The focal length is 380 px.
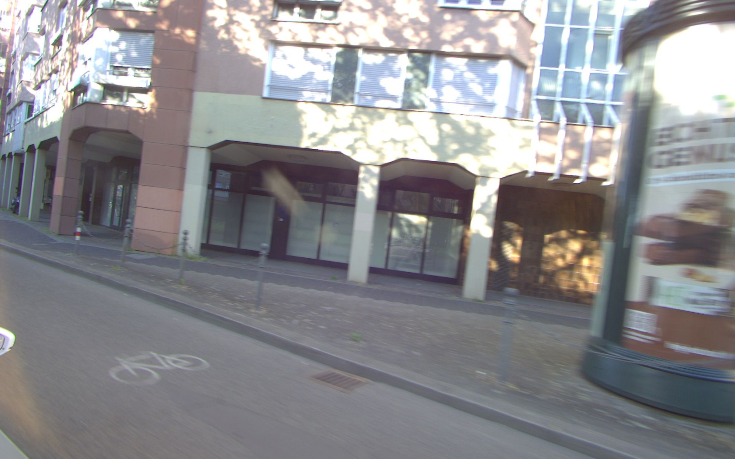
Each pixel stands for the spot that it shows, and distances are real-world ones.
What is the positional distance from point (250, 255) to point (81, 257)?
5044 mm

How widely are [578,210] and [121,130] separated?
14009 millimetres

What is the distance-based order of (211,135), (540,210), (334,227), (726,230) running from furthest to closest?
(334,227) > (540,210) > (211,135) > (726,230)

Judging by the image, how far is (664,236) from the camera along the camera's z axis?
13.4 ft

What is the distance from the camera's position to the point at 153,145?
431 inches

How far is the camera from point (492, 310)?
891cm

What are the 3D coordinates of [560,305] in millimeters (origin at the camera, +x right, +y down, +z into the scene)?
(5678, 1863, 11200)

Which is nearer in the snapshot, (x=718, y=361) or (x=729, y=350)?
(x=718, y=361)

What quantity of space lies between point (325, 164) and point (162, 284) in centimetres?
650

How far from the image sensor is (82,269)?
804cm

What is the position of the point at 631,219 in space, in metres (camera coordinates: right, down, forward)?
(3.05, -0.22, 4.40)

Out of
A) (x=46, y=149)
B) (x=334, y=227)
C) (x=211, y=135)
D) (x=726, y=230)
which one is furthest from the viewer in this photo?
(x=46, y=149)

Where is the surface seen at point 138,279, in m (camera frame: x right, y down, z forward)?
(-4.63, 0.77, 7.58)

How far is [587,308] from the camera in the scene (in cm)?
1117

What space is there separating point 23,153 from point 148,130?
47.6 feet

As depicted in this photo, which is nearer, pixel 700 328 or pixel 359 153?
pixel 700 328

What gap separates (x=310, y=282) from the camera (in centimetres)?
972

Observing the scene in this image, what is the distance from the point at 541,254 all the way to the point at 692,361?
27.6ft

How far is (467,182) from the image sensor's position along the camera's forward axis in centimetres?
1125

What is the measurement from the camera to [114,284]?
7.02 m

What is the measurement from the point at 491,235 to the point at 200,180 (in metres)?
8.27

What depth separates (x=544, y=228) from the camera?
12017mm

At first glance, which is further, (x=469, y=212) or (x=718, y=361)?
(x=469, y=212)
